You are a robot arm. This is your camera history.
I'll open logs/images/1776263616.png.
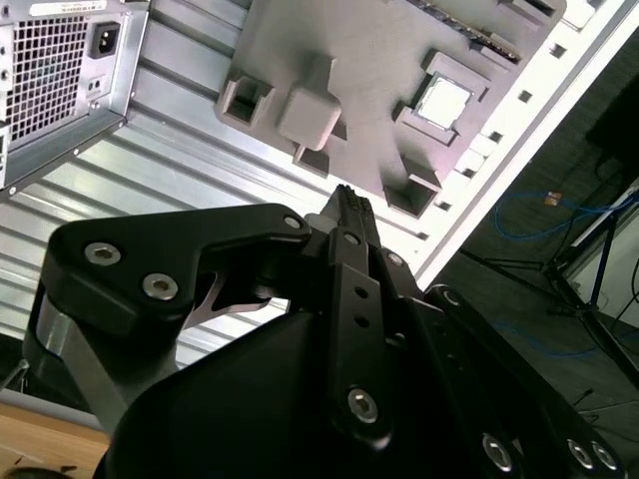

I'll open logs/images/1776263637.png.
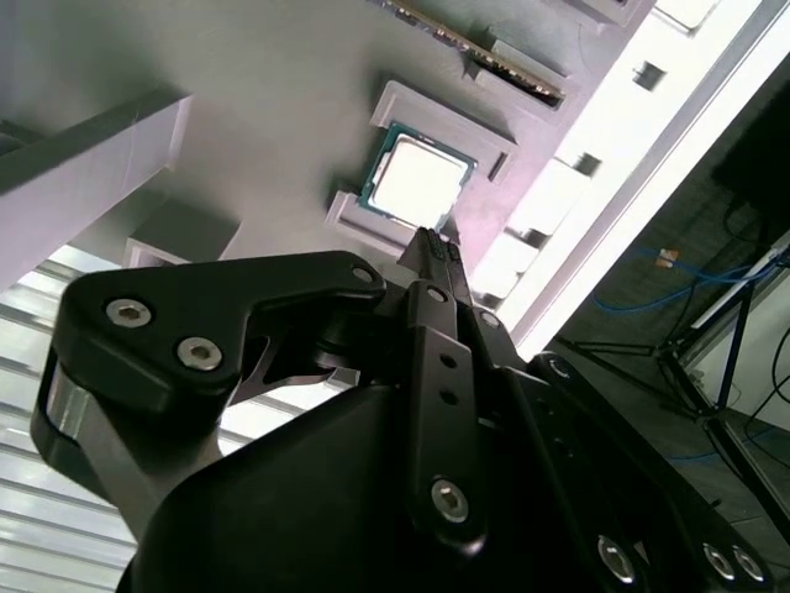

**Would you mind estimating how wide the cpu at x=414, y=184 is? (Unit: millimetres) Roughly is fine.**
36mm.

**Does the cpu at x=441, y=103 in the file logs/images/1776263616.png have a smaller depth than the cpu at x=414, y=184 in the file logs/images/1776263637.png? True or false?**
False.

